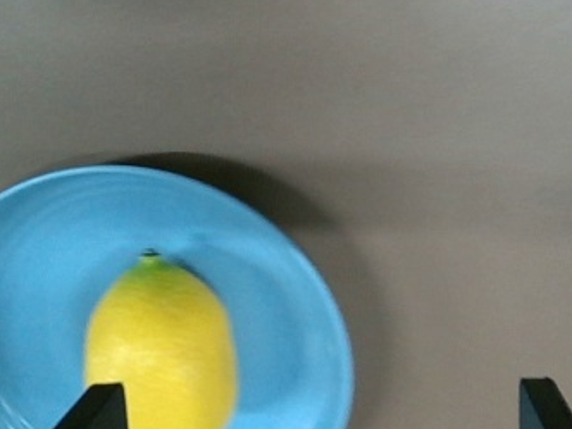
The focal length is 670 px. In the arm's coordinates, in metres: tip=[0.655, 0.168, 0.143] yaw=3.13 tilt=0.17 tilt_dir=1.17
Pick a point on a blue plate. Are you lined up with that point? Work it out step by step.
Blue plate: pixel (4, 297)
Where the gripper would land: (362, 190)
Error right in the image: about -0.169 m
Error up in the image: about -0.051 m
Image right, in the arm's axes = (cos(yaw), sin(yaw)) = (cos(3.13), sin(3.13)) = (-1.000, 0.012)
Image up, in the arm's axes = (-sin(yaw), cos(yaw)) = (-0.012, -1.000)
Move = error right * image right + error up * image up = -0.169 * (-1.000, 0.012) + (-0.051) * (-0.012, -1.000) = (0.170, 0.049) m
Goal = tip + move = (0.655, 0.168) + (0.170, 0.049) = (0.825, 0.217) m
Length of the move = sqrt(0.170^2 + 0.049^2) = 0.177 m
Lined up (within 0.02 m)? 0.177 >= 0.02, so no
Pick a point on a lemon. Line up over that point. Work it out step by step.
Lemon: pixel (161, 359)
Where the gripper would land: (362, 190)
Error right in the image: about -0.077 m
Error up in the image: about -0.051 m
Image right, in the arm's axes = (cos(yaw), sin(yaw)) = (cos(3.13), sin(3.13)) = (-1.000, 0.012)
Image up, in the arm's axes = (-sin(yaw), cos(yaw)) = (-0.012, -1.000)
Move = error right * image right + error up * image up = -0.077 * (-1.000, 0.012) + (-0.051) * (-0.012, -1.000) = (0.078, 0.050) m
Goal = tip + move = (0.655, 0.168) + (0.078, 0.050) = (0.733, 0.218) m
Length of the move = sqrt(0.078^2 + 0.050^2) = 0.093 m
Lined up before the move (within 0.02 m)? 0.093 >= 0.02, so no
